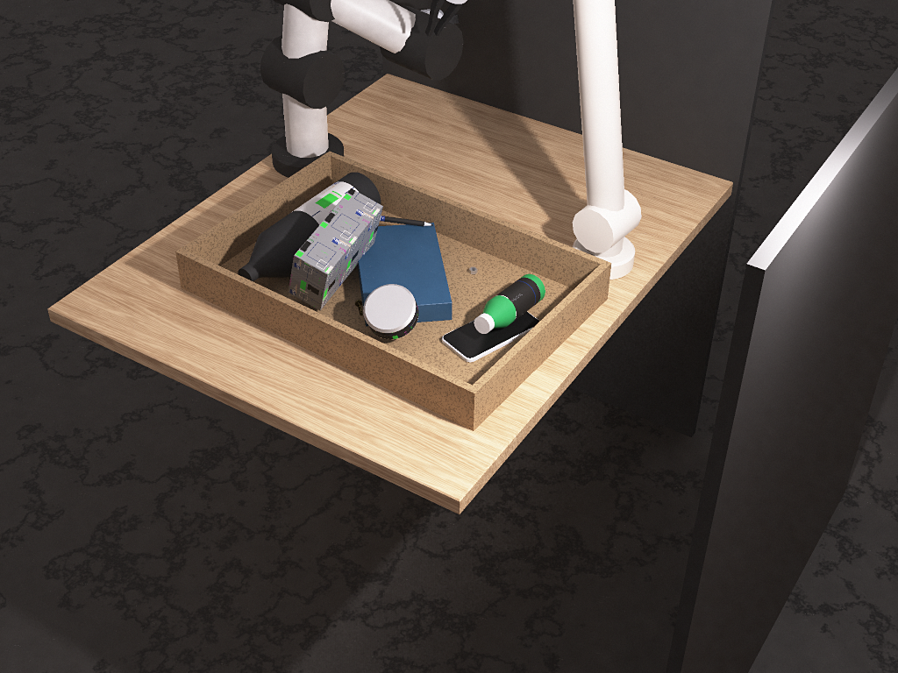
### Give the depth of the pen seen at x=404, y=221 relative to the camera. No need to be exact. Tell me briefly.
2.2 m, roughly.

### What's the distance to the box seen at x=408, y=268 from the camera position? No need to be exact. Tell me briefly.
It's roughly 2.1 m from the lens.

### What's the depth of the bottle seen at x=510, y=303 in this frame? No need to be exact. Tell me briefly.
2.0 m, roughly.

### What depth would a depth sensor at the camera report for pixel x=538, y=293? No need to be exact. Tell me briefly.
Roughly 2.1 m from the viewpoint.

### Is the can seen at x=391, y=311 at less than 0.86 m from the camera? Return a boolean.
false

